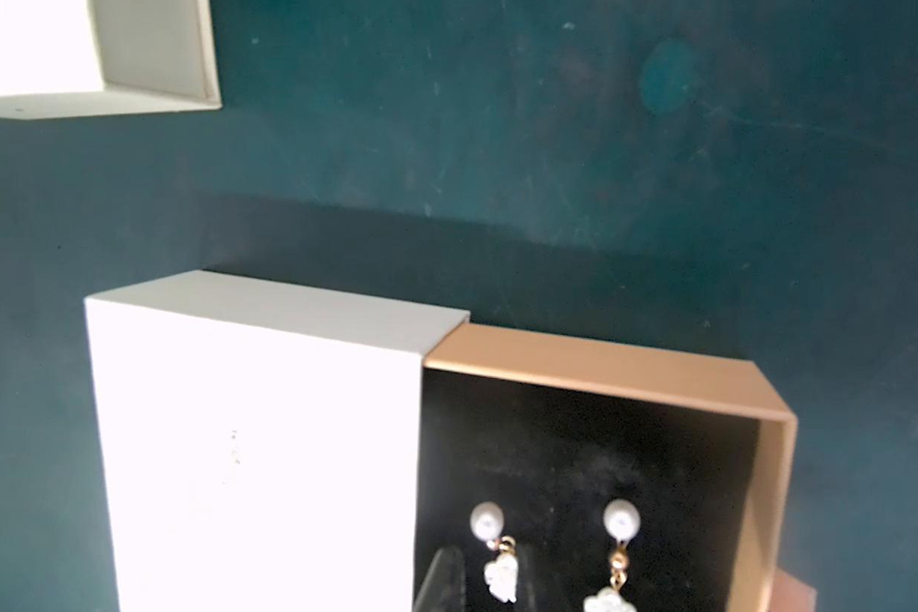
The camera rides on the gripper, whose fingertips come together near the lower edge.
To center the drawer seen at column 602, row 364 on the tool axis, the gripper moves 3.0 centimetres to the right and 2.1 centimetres up.
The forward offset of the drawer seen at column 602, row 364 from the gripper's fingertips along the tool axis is 3.7 centimetres.
